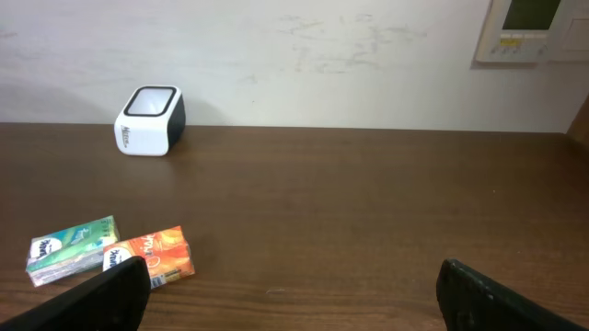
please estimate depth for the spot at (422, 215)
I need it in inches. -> Approx. 15.1 in
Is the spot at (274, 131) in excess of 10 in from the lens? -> Yep
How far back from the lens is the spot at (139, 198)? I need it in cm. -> Approx. 40.8 cm
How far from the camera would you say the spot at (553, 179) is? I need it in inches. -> Approx. 18.3 in
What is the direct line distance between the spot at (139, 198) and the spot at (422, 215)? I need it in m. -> Approx. 0.379 m
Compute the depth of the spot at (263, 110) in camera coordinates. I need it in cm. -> Approx. 61.9 cm
